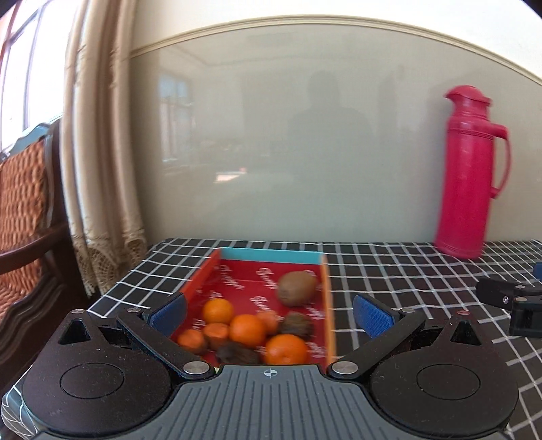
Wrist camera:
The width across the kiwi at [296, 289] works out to 5.1 centimetres.
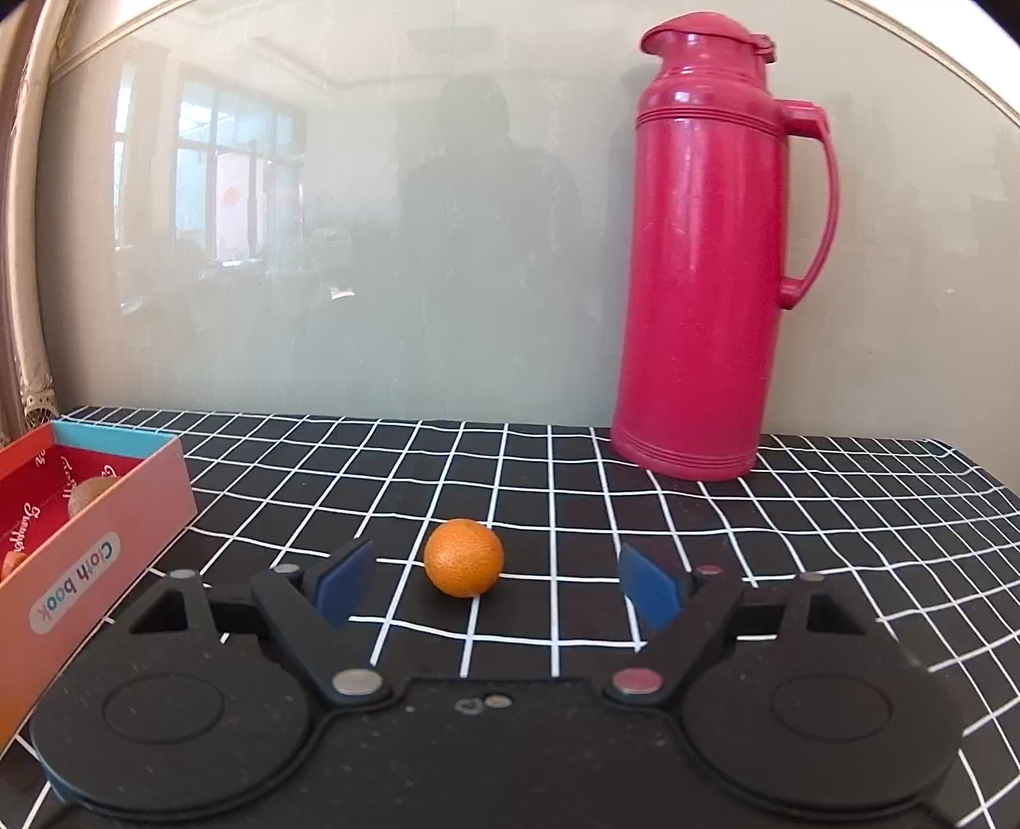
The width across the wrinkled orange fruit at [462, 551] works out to 3.8 centimetres.
